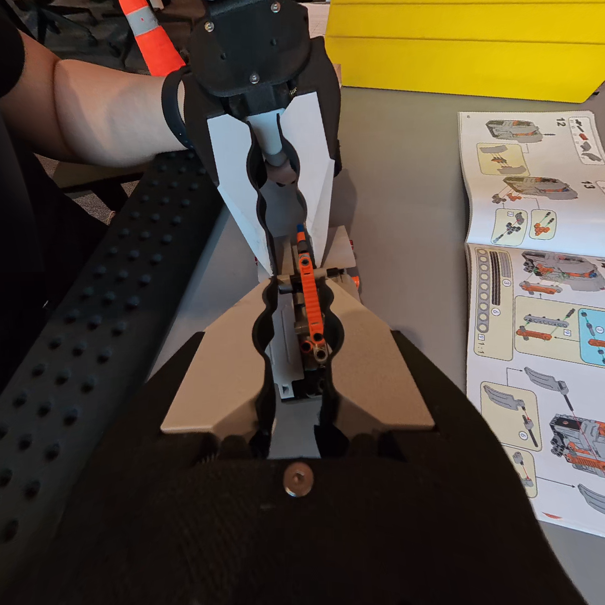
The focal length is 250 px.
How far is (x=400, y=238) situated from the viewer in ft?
0.757

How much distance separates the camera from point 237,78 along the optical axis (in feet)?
0.486

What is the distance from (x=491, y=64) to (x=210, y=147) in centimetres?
31.6

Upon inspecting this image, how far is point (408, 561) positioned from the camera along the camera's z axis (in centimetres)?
4.0

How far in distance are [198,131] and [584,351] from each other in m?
0.290

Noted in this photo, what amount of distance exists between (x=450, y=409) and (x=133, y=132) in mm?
362

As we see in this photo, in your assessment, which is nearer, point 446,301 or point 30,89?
point 446,301

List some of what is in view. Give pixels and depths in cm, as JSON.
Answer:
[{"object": "yellow bin", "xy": [458, 49], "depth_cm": 26.1}, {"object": "orange cone", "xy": [153, 42], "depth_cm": 108.2}, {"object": "orange beam", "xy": [309, 301], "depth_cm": 14.3}, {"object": "forearm", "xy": [98, 108], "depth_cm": 26.5}]

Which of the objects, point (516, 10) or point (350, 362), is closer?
point (350, 362)

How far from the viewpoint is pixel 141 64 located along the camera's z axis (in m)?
1.813

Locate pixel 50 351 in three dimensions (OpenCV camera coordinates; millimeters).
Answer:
(-197, 39, 199)

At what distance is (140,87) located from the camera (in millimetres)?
248

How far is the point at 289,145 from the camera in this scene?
0.151 m

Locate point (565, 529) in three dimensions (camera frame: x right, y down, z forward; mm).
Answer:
(148, 128, 143)

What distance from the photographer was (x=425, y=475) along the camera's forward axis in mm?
51

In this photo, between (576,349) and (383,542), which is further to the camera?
(576,349)

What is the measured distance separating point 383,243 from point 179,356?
0.654 ft

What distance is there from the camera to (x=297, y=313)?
6.05 inches
